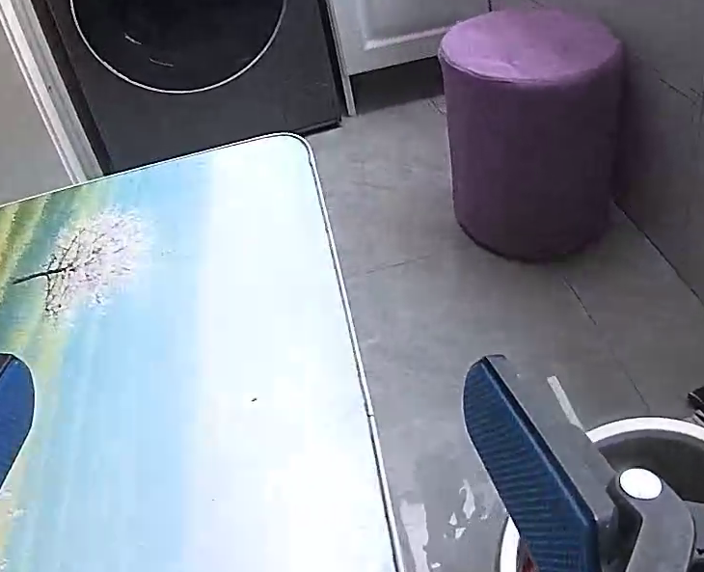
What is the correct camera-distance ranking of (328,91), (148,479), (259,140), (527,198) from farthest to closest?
(328,91), (527,198), (259,140), (148,479)

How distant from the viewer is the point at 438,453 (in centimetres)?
78.0

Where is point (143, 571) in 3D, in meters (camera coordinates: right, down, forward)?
(-0.092, 0.140, 0.249)

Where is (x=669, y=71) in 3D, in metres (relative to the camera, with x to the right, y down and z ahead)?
(0.503, -0.301, 0.777)

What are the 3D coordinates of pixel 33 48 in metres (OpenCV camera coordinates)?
(-0.714, -0.529, 1.126)

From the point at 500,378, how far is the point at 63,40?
4.402 ft

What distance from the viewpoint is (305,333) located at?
348 millimetres

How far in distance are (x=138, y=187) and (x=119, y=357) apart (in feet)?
0.658

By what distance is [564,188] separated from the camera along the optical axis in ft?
2.957

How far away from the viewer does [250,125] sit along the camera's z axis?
1.370m

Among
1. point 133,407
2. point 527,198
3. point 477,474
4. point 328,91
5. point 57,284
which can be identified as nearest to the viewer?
point 133,407

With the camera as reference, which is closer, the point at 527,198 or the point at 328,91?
the point at 527,198

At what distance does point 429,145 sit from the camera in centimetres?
132.4

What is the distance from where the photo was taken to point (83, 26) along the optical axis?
43.93 inches

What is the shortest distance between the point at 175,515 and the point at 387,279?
31.18 inches

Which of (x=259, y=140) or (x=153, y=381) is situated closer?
(x=153, y=381)

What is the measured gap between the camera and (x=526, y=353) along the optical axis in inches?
34.48

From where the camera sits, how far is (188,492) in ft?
0.919

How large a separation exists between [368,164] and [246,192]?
34.35 inches

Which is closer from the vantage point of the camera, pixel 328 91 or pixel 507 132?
pixel 507 132

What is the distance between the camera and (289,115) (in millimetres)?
1380

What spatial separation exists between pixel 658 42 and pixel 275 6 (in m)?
0.811

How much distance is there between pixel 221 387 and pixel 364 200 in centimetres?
92.1
